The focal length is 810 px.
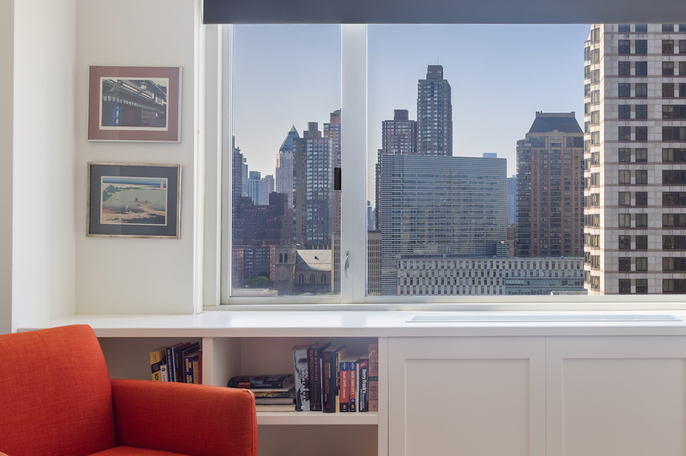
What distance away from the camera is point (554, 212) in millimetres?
3750

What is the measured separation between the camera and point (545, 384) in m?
3.12

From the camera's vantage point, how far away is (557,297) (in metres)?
3.73

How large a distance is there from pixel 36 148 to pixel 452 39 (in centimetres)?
181

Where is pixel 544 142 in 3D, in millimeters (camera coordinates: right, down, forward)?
(962, -407, 3741)

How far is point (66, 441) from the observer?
9.73 feet

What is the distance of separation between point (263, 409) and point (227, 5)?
5.86 feet

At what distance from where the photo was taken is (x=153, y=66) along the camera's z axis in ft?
12.6

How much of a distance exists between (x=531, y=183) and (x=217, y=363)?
1.59 meters

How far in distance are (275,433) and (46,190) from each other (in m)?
1.40

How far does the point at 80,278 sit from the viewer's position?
155 inches

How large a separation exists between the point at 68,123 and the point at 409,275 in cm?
162

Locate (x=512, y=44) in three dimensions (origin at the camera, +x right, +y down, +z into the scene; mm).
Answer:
(810, -877, 3753)

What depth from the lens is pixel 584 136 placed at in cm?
370

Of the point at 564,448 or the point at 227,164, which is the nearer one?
the point at 564,448

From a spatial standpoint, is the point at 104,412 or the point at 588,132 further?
the point at 588,132

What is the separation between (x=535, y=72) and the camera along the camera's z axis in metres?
3.74

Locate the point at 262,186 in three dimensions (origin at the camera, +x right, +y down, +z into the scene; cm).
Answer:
(-34, -20, 402)

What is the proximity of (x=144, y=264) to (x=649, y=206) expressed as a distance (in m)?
2.30

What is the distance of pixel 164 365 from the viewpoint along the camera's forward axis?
3.55 metres

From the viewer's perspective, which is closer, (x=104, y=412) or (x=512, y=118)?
(x=104, y=412)
